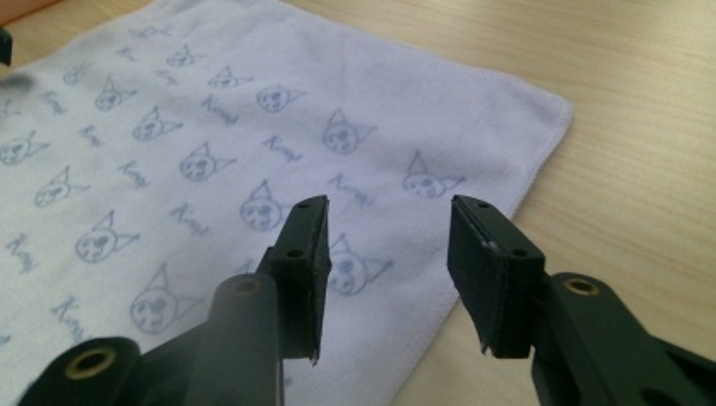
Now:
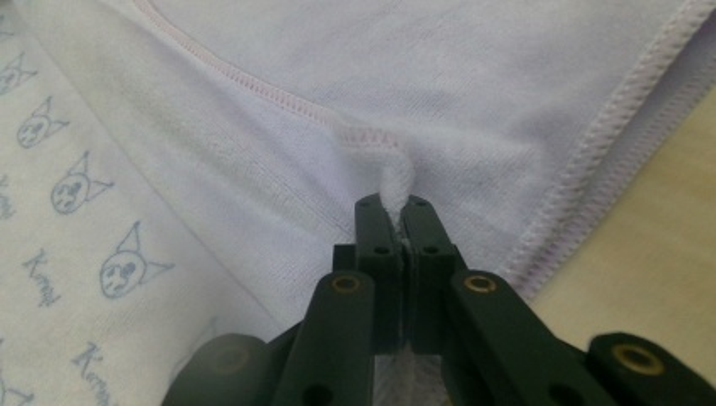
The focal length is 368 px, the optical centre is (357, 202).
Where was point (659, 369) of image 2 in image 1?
on the gripper
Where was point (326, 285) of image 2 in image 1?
on the gripper
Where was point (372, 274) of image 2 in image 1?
on the gripper
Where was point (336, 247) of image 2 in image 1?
on the gripper
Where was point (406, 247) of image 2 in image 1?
on the gripper
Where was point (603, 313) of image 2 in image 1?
out of view
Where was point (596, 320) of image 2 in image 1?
out of view
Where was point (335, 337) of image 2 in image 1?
on the gripper
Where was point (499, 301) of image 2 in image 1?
on the gripper
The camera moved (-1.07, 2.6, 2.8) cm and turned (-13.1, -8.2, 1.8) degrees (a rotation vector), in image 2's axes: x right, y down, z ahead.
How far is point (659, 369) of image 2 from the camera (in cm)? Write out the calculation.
Match in image 1: it moves with the camera, so can't triangulate
Depth by eye ~ 5.0 cm
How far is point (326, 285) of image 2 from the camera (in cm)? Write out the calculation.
Match in image 1: it moves with the camera, so can't triangulate
Depth by eye ~ 6.8 cm
